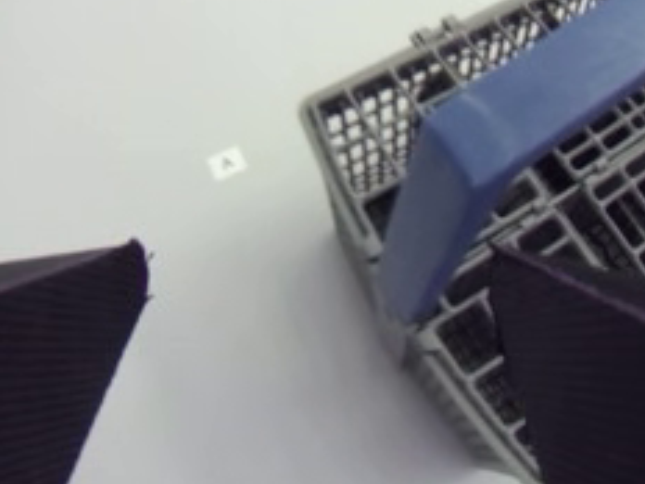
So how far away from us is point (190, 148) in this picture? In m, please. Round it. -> 0.34 metres, roughly.
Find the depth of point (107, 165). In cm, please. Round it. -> About 34 centimetres from the camera.
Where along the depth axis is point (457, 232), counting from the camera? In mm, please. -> 112 millimetres, roughly.
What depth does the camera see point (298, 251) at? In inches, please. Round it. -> 13 inches from the camera.
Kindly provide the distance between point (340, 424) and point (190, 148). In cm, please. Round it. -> Somewhere around 17 centimetres.
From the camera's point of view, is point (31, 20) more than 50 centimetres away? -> No.
